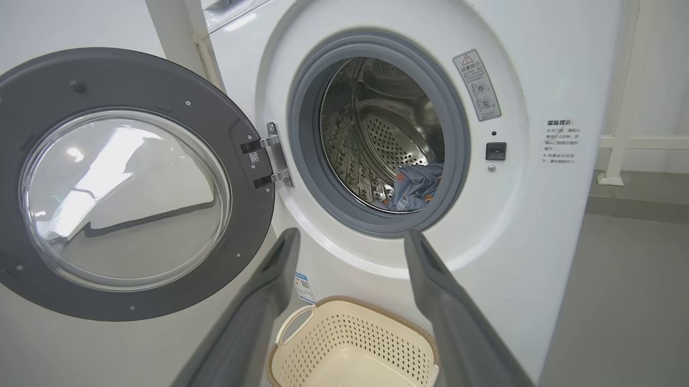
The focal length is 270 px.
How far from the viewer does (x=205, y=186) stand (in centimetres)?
45.6

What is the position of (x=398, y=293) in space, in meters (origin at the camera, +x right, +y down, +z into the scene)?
(0.102, 0.190, 0.503)

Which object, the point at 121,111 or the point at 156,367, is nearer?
the point at 121,111

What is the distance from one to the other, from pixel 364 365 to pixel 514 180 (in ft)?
1.582

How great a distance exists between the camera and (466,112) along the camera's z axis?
32.1 cm

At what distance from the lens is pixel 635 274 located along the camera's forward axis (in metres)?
0.623

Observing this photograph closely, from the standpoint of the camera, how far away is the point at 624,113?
0.750 meters

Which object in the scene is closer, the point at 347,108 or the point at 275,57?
the point at 275,57

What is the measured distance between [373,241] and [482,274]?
0.644ft

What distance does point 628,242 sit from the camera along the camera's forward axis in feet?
2.383

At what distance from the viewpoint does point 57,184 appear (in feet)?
1.161

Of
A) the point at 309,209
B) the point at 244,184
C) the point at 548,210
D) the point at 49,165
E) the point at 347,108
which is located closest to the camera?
the point at 548,210

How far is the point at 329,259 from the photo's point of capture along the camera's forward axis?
58.6cm

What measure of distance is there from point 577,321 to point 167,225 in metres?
0.842

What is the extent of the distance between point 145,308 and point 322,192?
0.380m

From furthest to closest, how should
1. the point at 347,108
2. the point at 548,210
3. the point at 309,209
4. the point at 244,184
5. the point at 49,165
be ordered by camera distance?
the point at 347,108 > the point at 309,209 > the point at 244,184 > the point at 49,165 > the point at 548,210

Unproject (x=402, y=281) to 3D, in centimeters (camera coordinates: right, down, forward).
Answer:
(10.7, 16.1, 48.2)

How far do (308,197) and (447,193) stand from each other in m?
0.289

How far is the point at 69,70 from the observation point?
0.340 m

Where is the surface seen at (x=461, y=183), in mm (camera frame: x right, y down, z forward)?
(162, -15, 367)

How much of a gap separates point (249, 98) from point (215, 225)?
0.816ft

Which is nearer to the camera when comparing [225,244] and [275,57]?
[275,57]

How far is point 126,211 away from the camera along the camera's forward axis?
1.305ft
